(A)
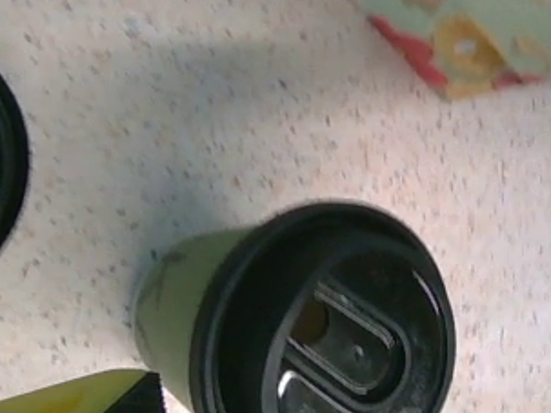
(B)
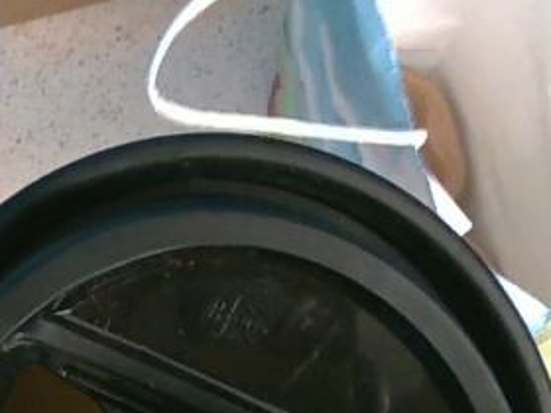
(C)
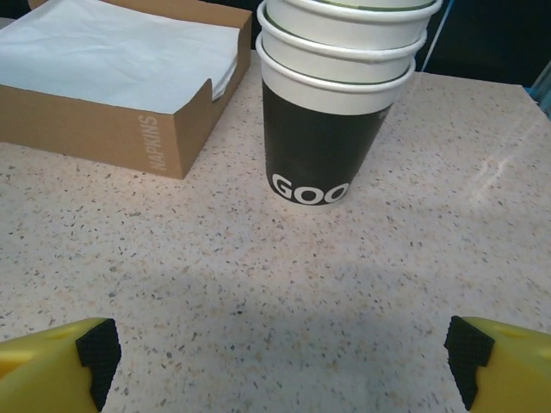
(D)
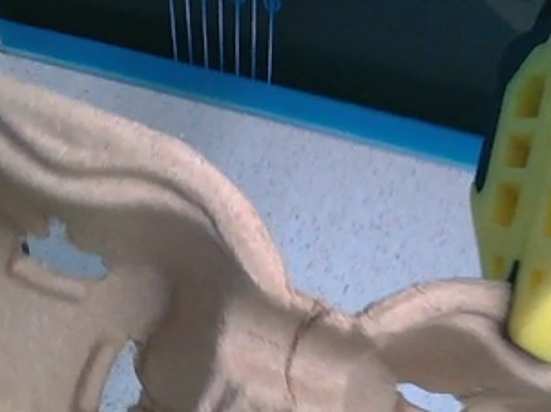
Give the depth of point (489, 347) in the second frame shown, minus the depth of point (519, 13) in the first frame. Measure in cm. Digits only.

-18.8

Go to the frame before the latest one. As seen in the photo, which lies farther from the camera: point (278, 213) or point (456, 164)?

point (456, 164)

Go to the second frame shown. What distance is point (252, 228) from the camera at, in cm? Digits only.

8.1

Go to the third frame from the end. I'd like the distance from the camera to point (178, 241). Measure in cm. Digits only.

8.0

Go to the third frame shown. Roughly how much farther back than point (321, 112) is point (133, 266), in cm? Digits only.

3.3

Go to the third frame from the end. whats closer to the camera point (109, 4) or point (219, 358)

point (219, 358)

